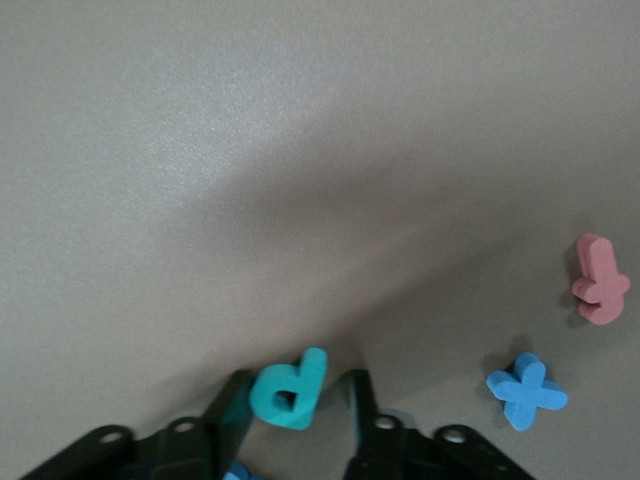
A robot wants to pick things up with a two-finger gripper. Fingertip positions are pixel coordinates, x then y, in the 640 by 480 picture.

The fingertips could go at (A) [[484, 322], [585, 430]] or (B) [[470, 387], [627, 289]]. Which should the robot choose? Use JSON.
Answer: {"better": "A", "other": "blocked"}

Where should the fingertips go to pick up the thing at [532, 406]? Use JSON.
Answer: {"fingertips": [[494, 427], [565, 362]]}

